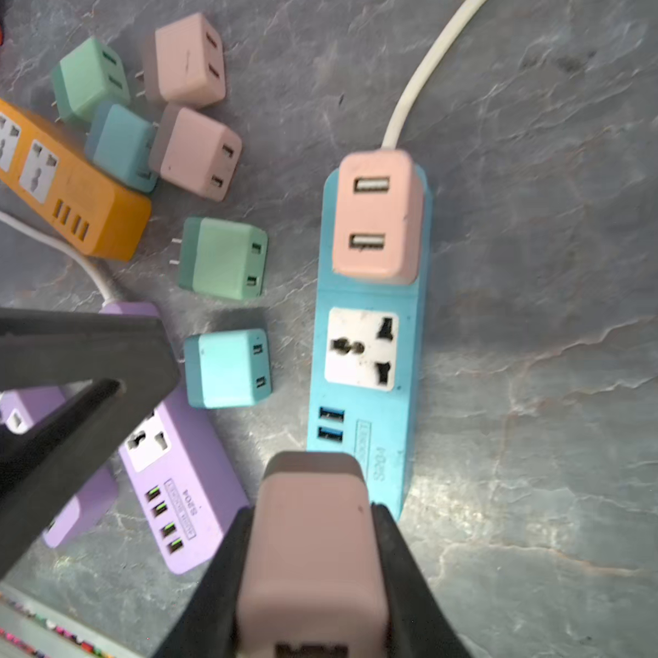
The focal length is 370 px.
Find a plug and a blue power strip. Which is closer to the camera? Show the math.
Plug: pixel (381, 188), depth ~ 12.7 cm
Blue power strip: pixel (359, 421), depth ~ 17.6 cm
Comparison: 12.7 < 17.6
Closer: plug
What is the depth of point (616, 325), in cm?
16.2
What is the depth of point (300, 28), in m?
0.219
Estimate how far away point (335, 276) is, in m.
0.180
